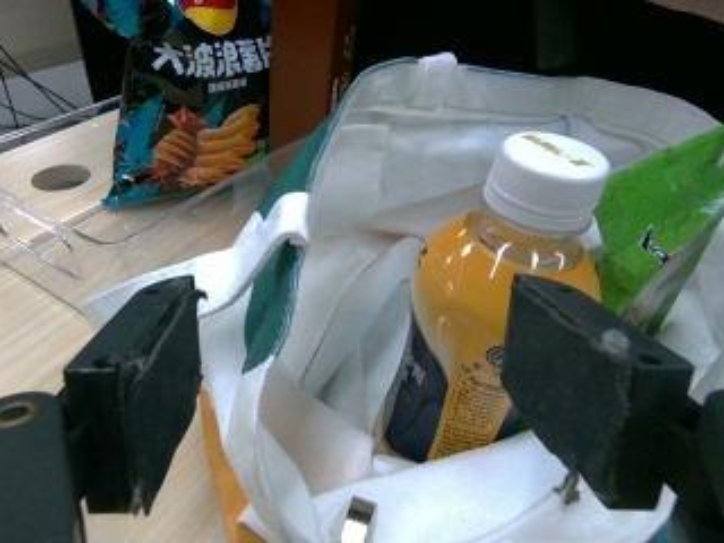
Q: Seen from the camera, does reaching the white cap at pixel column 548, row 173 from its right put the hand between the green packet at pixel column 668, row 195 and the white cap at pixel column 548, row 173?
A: yes
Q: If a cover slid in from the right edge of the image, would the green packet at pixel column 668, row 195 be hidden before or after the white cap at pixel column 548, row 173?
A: before
